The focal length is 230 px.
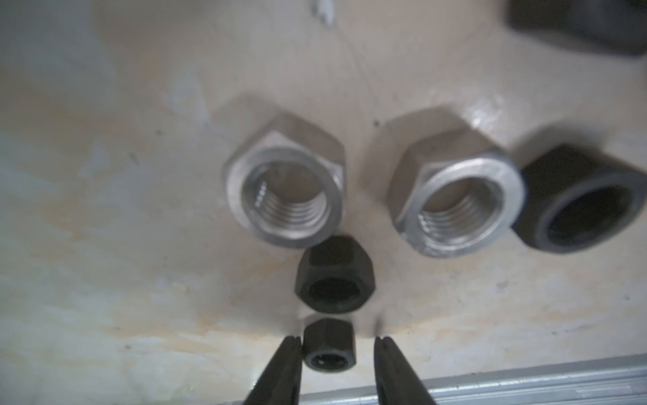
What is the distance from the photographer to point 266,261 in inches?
2.84

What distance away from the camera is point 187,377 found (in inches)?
5.04

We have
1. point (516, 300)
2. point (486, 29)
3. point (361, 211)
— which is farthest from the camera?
point (516, 300)

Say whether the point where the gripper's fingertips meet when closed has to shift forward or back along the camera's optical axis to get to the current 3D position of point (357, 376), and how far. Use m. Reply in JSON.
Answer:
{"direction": "forward", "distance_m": 0.030}

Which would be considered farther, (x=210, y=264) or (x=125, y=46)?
(x=210, y=264)

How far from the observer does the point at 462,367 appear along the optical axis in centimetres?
11.8

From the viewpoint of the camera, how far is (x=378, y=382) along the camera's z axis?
0.09 m

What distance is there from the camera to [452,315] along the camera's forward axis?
89 millimetres

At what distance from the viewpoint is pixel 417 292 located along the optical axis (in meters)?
0.08

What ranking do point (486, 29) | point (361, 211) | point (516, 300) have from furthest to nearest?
point (516, 300), point (361, 211), point (486, 29)

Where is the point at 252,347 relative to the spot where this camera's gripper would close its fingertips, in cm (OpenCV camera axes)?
(-3.7, 0.8, 1.1)

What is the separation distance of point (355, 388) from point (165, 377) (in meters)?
0.11

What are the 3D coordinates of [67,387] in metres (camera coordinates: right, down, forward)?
(-0.163, 0.099, 0.139)

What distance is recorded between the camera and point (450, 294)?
81 millimetres

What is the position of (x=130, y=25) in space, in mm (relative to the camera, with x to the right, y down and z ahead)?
(-34, -30, 38)

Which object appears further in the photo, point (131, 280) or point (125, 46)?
point (131, 280)

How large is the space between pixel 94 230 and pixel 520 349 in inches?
6.76

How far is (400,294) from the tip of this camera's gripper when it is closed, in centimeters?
3.7

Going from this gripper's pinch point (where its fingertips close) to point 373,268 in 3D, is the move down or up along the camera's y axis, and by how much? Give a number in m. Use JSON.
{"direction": "up", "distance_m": 0.035}

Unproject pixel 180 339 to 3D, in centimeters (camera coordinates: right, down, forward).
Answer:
(-6.9, 5.3, 10.3)

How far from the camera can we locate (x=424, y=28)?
0.125 ft

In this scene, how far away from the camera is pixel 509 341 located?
10.1 centimetres

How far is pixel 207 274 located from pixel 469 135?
8.3cm

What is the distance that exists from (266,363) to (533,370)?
0.463ft

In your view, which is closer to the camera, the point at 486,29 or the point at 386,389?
the point at 486,29

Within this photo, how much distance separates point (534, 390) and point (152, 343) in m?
0.21

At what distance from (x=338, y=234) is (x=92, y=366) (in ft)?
0.52
